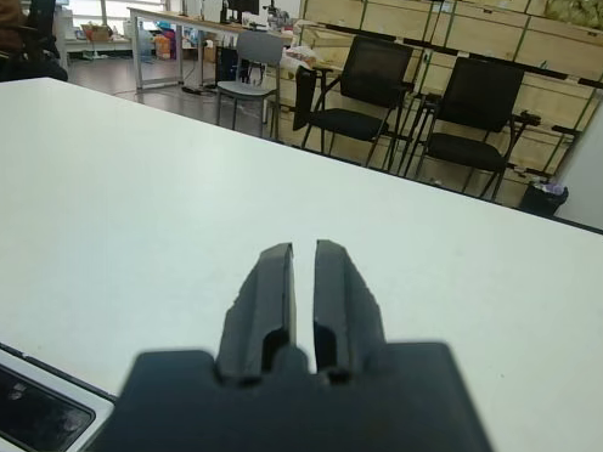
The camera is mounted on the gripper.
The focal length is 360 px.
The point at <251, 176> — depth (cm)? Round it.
55 centimetres

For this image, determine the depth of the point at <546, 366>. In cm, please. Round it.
28 centimetres

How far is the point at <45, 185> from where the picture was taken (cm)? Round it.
42 centimetres

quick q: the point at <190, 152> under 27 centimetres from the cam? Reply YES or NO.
NO

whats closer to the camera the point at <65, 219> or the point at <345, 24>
the point at <65, 219>

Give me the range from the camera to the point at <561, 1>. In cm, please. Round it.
241 centimetres

